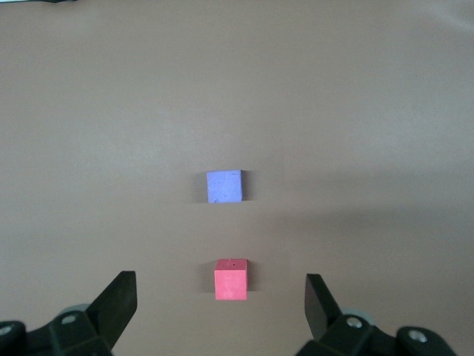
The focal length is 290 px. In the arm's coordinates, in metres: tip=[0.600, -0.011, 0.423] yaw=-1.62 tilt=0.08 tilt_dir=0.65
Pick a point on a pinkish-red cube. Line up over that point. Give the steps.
Pinkish-red cube: pixel (229, 271)
Where the gripper would land: (245, 205)
Offset right in the picture: about -0.029 m
Offset up in the picture: about -0.118 m
Picture right, in the arm's axes = (cos(yaw), sin(yaw)) = (cos(-1.62), sin(-1.62)) = (-0.049, -0.999)
Picture up, in the arm's axes = (-sin(yaw), cos(yaw)) = (0.999, -0.049)
Move = offset right * picture right + offset up * picture up = -0.029 * (-0.049, -0.999) + (-0.118) * (0.999, -0.049) = (-0.116, 0.035) m
Goal = tip + move = (0.600, -0.011) + (-0.116, 0.035) = (0.484, 0.024) m
Length of the move = sqrt((-0.116)^2 + 0.035^2) = 0.121 m
Lined up before the move (within 0.02 m)? 0.121 >= 0.02, so no
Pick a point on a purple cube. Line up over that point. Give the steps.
Purple cube: pixel (224, 183)
Where the gripper would land: (245, 205)
Offset right in the picture: about -0.035 m
Offset up in the picture: about 0.048 m
Picture right, in the arm's axes = (cos(yaw), sin(yaw)) = (cos(-1.62), sin(-1.62)) = (-0.049, -0.999)
Picture up, in the arm's axes = (-sin(yaw), cos(yaw)) = (0.999, -0.049)
Move = offset right * picture right + offset up * picture up = -0.035 * (-0.049, -0.999) + 0.048 * (0.999, -0.049) = (0.050, 0.033) m
Goal = tip + move = (0.600, -0.011) + (0.050, 0.033) = (0.650, 0.022) m
Length of the move = sqrt(0.050^2 + 0.033^2) = 0.060 m
Lined up before the move (within 0.02 m)? 0.060 >= 0.02, so no
